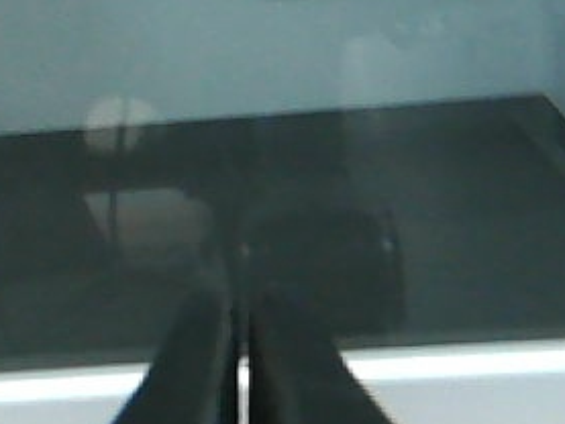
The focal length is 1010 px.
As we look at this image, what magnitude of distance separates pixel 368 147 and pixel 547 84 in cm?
21.1

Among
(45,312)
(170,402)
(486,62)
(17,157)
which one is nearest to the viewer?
(170,402)

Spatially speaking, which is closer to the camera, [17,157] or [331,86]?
[17,157]

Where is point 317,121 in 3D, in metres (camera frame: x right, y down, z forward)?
(0.033, -0.084, 0.931)

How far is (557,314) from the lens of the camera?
1.942ft

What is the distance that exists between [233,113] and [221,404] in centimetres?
89.1

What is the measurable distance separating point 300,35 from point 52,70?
0.248 meters

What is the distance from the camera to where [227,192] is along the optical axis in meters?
0.794

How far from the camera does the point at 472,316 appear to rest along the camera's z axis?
59.9cm

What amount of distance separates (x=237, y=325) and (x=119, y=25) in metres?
0.870

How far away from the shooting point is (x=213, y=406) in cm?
9.4

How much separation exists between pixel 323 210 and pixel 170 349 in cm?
64.6

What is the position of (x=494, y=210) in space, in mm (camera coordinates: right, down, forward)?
(150, -2, 725)

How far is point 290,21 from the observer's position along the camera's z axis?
926mm

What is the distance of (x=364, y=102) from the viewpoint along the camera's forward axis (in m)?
0.970

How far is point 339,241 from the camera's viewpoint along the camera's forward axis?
70.1 cm

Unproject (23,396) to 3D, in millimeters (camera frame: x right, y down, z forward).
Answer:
(-61, 43, 240)

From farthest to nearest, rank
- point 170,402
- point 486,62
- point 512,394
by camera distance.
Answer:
point 486,62
point 512,394
point 170,402

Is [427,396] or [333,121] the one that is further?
[333,121]

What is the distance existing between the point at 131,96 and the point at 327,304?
17.21 inches

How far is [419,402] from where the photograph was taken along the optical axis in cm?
23.8

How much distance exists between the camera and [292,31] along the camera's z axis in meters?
0.932

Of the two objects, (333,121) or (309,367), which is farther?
(333,121)
